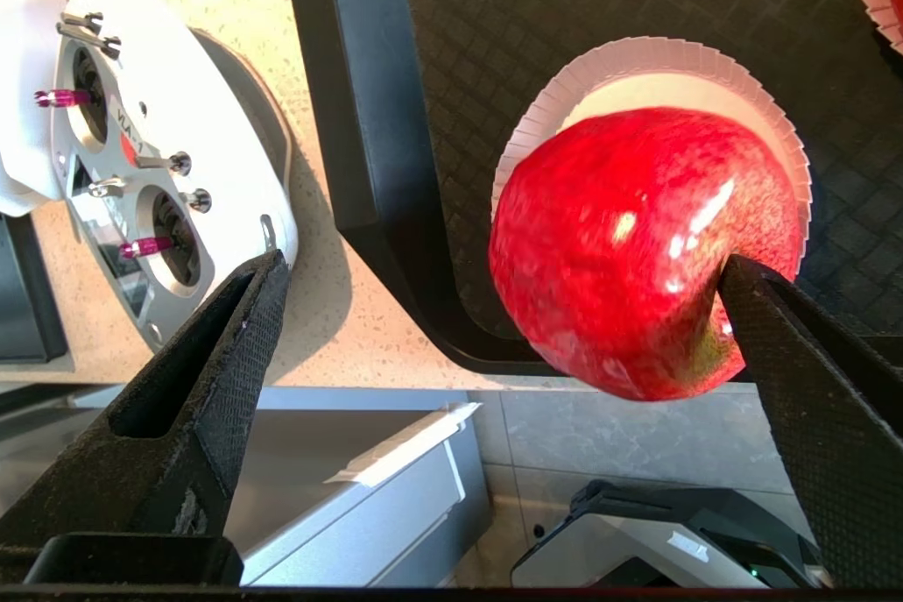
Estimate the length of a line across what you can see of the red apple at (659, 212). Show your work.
Real span ~ 7.4 cm
Edges: (567, 372), (717, 115)
Apparent span = sqrt((717 - 567)**2 + (372 - 115)**2) = 298 px
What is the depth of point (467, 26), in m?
0.217
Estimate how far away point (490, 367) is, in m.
0.239
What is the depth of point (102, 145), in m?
0.300
